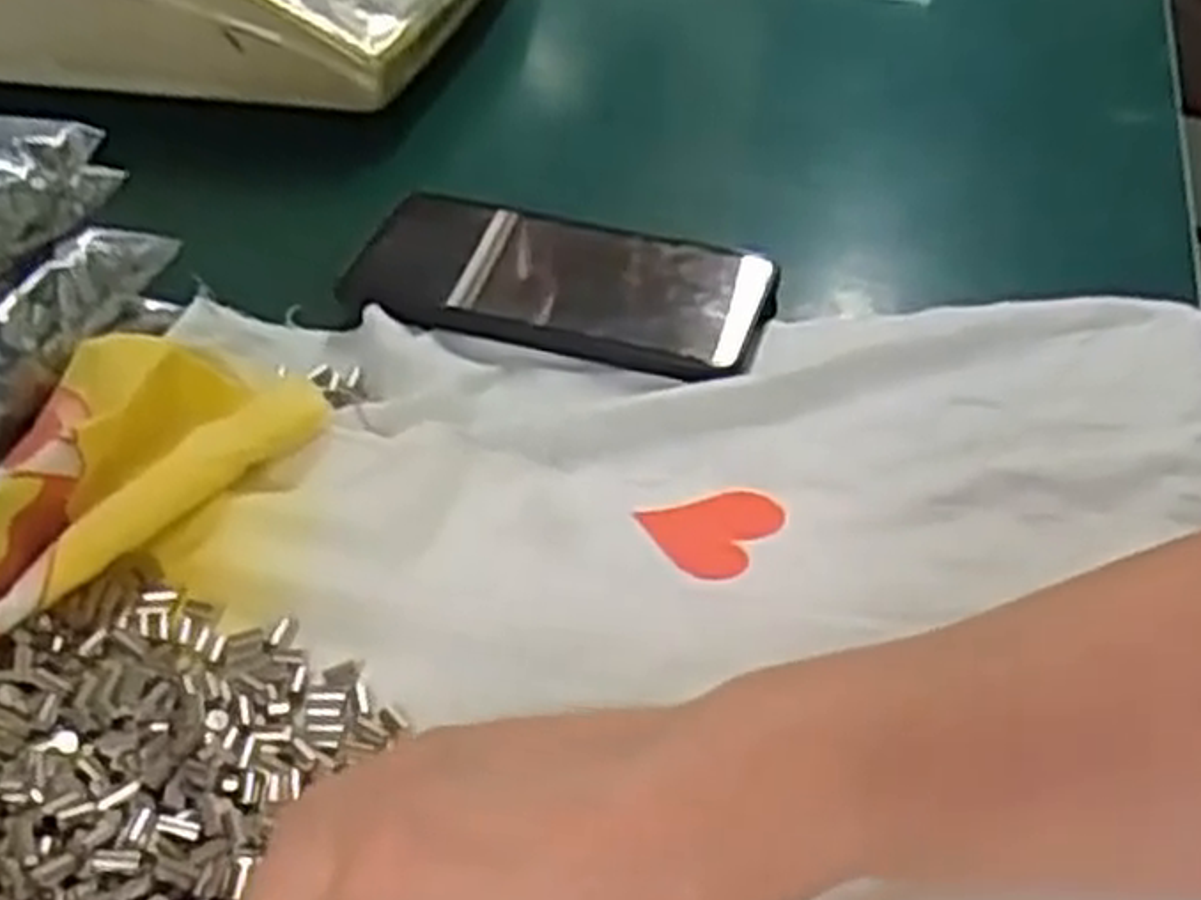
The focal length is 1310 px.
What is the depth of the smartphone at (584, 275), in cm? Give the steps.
Edge pixels: (359, 252), (765, 328)
Physical span across the view ≈ 16.3 cm
Span in the image = sqrt((765 - 359)^2 + (328 - 252)^2) = 413 px
Depth = focal length * physical span / span in the image = 1310 * 16.3 / 413 = 51.7 cm
